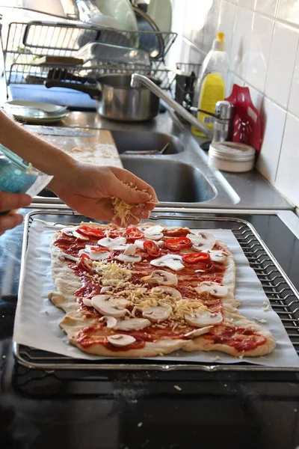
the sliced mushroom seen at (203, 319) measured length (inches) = 2.2
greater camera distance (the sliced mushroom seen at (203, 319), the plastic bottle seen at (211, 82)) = plastic bottle
